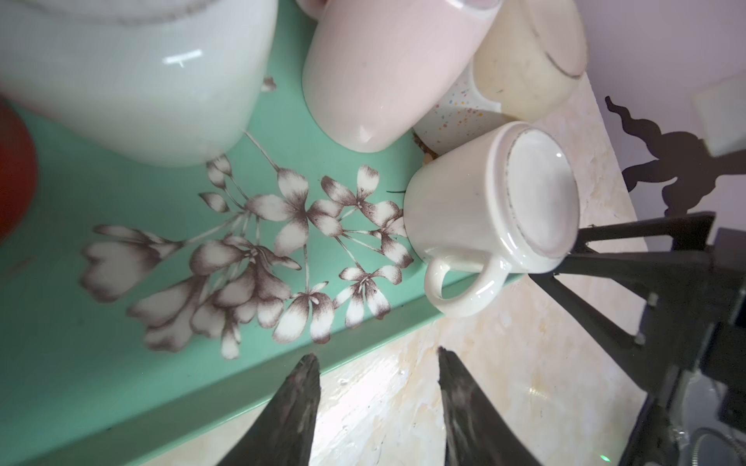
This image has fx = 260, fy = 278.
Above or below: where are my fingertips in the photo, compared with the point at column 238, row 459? The fingertips appear above the point at column 238, row 459 in the photo.
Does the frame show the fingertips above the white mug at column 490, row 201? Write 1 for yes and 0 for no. 0.
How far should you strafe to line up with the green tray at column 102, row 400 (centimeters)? Should be 11.8cm left.
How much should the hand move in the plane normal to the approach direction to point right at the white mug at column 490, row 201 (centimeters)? Move the gripper 5.8cm right and 3.8cm up.
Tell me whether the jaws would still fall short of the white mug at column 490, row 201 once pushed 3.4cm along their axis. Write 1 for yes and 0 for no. 1
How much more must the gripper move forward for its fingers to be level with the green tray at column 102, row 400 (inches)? Approx. 0.2in.
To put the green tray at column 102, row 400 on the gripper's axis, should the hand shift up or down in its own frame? Shift down.
